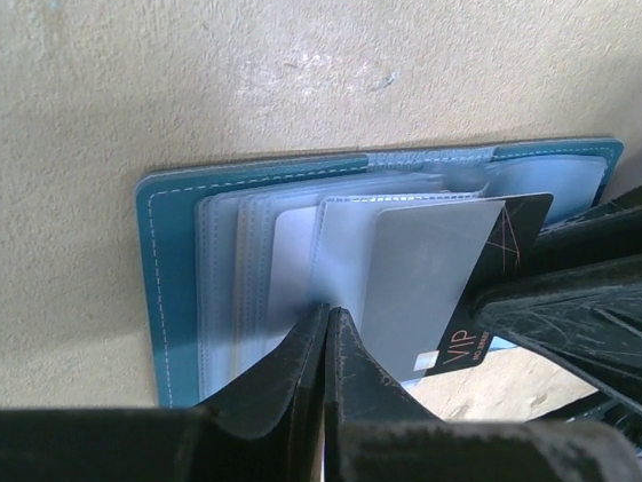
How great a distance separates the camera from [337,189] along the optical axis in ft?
0.42

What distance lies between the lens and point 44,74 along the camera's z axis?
93mm

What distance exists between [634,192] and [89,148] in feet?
0.53

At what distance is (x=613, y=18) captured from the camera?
0.443ft

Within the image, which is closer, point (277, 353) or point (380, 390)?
point (380, 390)

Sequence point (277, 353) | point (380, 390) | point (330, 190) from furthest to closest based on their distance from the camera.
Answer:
point (330, 190), point (277, 353), point (380, 390)

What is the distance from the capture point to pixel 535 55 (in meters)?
0.13

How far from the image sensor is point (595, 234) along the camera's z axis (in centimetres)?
15.3

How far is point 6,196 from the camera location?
104mm

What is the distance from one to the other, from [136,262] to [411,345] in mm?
95

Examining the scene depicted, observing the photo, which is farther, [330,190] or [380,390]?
[330,190]

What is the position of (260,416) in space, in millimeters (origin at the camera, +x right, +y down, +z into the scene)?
(-9, 25, 71)

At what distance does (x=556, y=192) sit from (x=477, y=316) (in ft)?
0.17

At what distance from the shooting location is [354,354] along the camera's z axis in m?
0.10

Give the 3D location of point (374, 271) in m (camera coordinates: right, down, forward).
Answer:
(0.016, 0.009, 0.145)

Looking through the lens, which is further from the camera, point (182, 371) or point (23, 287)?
point (182, 371)

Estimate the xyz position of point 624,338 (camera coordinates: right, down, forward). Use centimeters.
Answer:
(9.5, 3.1, 14.7)

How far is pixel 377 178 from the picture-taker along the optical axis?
0.13 m

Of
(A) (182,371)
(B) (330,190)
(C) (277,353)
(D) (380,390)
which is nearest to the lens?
(D) (380,390)

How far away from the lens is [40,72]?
0.304 ft

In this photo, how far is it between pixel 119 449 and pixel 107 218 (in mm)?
92

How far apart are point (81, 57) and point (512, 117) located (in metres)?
0.11

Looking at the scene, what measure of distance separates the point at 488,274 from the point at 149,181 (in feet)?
0.35
